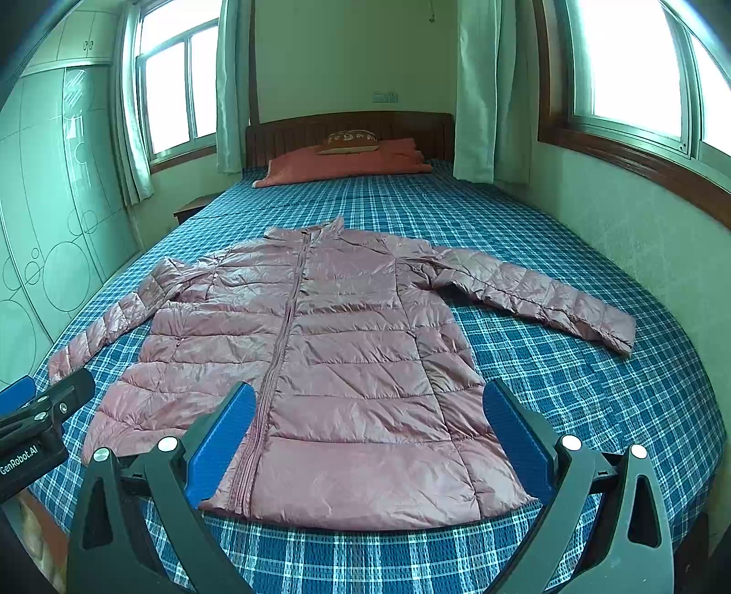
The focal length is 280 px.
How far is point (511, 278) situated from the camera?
1.493ft

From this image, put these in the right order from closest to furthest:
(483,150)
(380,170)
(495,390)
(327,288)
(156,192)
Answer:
(495,390)
(327,288)
(483,150)
(380,170)
(156,192)

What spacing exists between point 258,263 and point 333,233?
0.649 feet

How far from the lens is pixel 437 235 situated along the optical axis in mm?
669

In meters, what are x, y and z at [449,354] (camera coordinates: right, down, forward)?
(0.101, 0.061, 0.341)

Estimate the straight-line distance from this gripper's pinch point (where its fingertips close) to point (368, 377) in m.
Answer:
0.193

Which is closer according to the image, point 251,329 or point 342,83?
point 251,329

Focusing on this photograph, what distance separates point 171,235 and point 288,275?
737 mm

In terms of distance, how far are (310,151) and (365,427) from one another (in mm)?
1611

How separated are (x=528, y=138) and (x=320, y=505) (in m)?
1.252

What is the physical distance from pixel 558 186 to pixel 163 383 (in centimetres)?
115.9

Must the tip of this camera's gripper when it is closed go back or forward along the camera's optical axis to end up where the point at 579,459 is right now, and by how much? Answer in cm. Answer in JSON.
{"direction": "back", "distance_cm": 7.4}

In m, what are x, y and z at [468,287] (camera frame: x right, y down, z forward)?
(0.157, -0.030, 0.432)

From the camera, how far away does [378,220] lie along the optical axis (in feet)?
2.510

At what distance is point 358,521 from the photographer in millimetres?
184

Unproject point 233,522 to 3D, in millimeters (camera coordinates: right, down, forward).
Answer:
(-127, 202, 181)

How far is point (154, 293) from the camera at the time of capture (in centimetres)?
42.8

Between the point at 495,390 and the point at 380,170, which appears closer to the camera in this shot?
the point at 495,390

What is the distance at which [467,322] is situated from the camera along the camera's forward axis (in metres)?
0.400

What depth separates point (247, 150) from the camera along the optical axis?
5.342 feet

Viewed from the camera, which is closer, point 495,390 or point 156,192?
point 495,390

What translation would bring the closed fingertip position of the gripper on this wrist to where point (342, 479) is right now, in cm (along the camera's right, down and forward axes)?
(-2.5, 11.7, 8.7)

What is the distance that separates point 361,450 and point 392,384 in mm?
89

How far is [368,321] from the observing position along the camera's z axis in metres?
0.400

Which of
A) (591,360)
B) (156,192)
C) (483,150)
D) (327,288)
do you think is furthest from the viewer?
(156,192)

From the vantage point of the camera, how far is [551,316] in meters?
0.375

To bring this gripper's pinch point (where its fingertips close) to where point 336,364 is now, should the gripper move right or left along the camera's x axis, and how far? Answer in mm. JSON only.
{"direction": "left", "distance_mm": 41}
